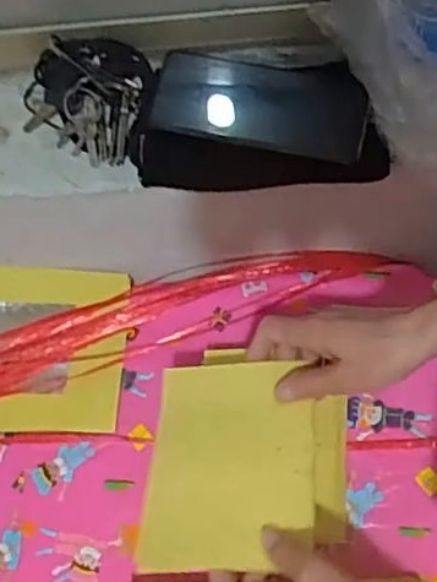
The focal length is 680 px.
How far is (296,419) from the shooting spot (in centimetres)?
49.6

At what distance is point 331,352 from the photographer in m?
0.462

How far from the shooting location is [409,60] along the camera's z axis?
509mm

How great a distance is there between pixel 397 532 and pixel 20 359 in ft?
1.240

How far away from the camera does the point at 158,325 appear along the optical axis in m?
0.657

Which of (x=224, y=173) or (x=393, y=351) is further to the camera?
(x=224, y=173)

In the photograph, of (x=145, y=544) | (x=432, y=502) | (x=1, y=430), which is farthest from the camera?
(x=1, y=430)

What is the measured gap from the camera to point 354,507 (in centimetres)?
55.7

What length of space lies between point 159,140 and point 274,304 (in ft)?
0.621

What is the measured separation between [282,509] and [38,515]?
23.5cm

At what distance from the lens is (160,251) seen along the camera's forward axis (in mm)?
671

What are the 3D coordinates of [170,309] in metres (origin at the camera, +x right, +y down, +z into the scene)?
(-0.045, 0.019, 0.659)

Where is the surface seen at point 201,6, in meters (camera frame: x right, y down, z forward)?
(-0.011, -0.215, 0.565)

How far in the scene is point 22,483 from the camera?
0.606m

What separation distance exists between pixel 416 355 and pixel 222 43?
309 mm

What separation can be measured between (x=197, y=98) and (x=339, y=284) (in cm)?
20.9

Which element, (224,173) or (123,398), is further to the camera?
(123,398)

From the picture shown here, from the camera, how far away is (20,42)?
1.960ft

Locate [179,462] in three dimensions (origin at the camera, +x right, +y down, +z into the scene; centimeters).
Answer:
(-3.0, 13.1, 51.4)

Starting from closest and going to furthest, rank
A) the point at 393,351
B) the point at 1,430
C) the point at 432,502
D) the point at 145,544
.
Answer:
the point at 393,351 → the point at 145,544 → the point at 432,502 → the point at 1,430

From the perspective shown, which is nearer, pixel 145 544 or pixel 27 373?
pixel 145 544

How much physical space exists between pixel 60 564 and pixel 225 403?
0.208 meters

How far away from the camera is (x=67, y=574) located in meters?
0.564
